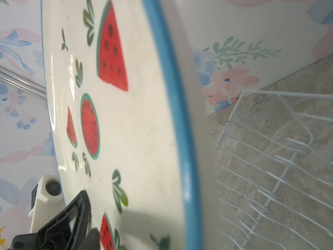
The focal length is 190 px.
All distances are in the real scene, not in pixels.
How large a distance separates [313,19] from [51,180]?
18.54 inches

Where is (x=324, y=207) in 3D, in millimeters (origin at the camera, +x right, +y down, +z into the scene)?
(216, 109, 307)

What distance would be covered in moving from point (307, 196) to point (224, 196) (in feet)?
0.48

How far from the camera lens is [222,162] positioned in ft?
1.57

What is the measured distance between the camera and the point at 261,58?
436mm

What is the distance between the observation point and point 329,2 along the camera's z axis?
1.131 ft

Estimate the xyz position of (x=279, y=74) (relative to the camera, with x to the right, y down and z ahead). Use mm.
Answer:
(233, -100, 462)

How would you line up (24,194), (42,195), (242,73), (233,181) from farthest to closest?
(24,194) > (242,73) > (233,181) > (42,195)

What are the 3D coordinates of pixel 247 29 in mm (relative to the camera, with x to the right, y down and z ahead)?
(143, -165, 388)

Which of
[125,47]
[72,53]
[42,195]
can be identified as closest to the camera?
[125,47]

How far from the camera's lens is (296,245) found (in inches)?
12.21

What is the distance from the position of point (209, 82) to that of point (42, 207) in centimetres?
44.4

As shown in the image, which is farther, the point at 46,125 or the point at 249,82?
the point at 46,125

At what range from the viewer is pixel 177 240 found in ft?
0.23

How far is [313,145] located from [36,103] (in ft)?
2.53

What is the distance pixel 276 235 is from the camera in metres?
0.33

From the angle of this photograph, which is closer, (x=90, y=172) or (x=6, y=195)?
(x=90, y=172)

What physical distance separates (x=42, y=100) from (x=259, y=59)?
0.69 metres

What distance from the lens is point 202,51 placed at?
43.9cm

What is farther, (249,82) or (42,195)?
(249,82)

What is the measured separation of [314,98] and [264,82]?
4.68 inches

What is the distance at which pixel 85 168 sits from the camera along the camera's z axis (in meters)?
0.16

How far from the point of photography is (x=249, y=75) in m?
0.48
